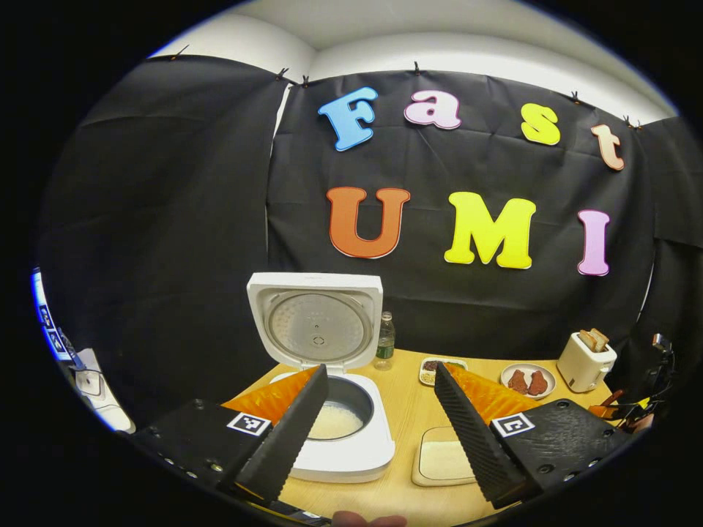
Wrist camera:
**Find the distance between pixel (x=201, y=248) and the camera.
A) 2209 millimeters
B) 710 millimeters
C) 3897 millimeters
D) 1252 millimeters**
B) 710 millimeters

**Pixel (x=487, y=314) is less than 300 millimeters from camera, true?
A) Yes
B) No**
B) No

**Which is nearer to the camera, would you say: the rice cooker at (x=340, y=432) or pixel (x=338, y=129)?
A) pixel (x=338, y=129)
B) the rice cooker at (x=340, y=432)**
B) the rice cooker at (x=340, y=432)

